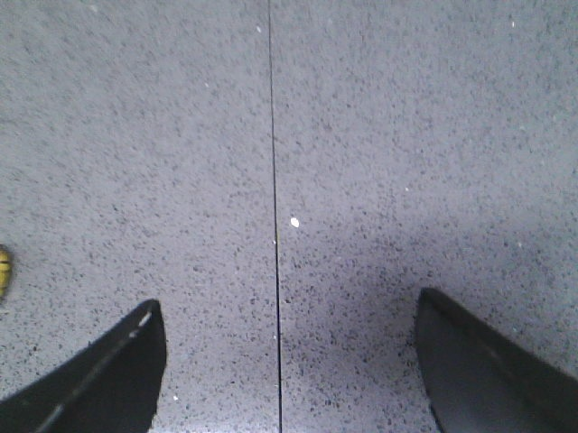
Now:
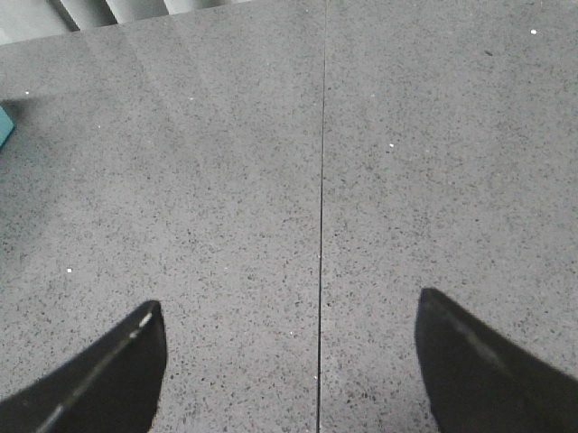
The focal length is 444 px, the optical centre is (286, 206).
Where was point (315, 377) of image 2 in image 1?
[276, 385]
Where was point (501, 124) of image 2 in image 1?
[477, 74]
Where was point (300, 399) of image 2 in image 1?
[261, 409]
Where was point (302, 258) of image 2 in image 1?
[256, 244]
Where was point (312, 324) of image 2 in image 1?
[270, 324]
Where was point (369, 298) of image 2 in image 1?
[331, 293]
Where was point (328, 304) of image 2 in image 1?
[286, 301]
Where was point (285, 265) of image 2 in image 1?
[236, 253]
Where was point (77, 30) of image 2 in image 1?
out of view
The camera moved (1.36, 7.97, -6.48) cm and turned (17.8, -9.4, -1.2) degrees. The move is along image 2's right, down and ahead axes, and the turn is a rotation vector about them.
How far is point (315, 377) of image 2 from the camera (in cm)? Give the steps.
Same point in image 1: (276, 385)
Lens distortion: small
Corrected for the turn = (276, 385) rotated by (-17.8, 9.4, 1.2) degrees = (349, 579)
Shift in y = 579 - 377 = 202 px
Pixels from centre = 579 - 206 = 373 px
Depth = (focal length * move down - pixels from centre * move ahead) / shift = (444 * 7.97 - 373 * (-6.48)) / 202 = (3538.68 - (-2417.04)) / 202 = 5955.72 / 202 = 29.5 cm
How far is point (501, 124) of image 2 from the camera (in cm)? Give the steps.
Same point in image 1: (477, 74)
Lens distortion: small
Corrected for the turn = (477, 74) rotated by (-17.8, 9.4, 1.2) degrees = (562, 216)
Shift in y = 216 - 124 = 92 px
Pixels from centre = 216 - 206 = 10 px
Depth = (focal length * move down - pixels from centre * move ahead) / shift = (444 * 7.97 - 10 * (-6.48)) / 92 = (3538.68 - (-64.8)) / 92 = 3603.48 / 92 = 39.2 cm
